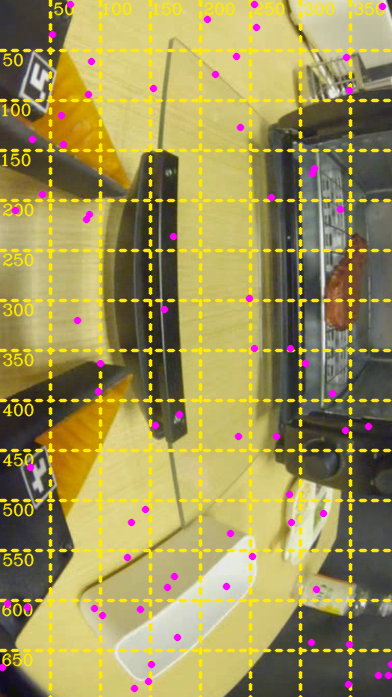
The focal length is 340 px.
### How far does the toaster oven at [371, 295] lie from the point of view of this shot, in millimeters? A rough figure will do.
409

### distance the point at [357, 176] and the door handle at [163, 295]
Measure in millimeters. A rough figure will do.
330

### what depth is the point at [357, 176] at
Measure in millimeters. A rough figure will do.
308

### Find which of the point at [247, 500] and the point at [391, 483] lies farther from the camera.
point at [247, 500]

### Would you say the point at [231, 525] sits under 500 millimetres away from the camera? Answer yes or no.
yes

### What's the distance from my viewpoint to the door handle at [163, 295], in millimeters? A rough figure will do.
142

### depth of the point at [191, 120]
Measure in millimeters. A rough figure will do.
193

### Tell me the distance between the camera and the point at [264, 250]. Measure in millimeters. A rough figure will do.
286

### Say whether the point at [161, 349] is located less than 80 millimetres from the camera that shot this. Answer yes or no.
no

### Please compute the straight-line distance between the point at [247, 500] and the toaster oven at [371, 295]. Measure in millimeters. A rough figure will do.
335

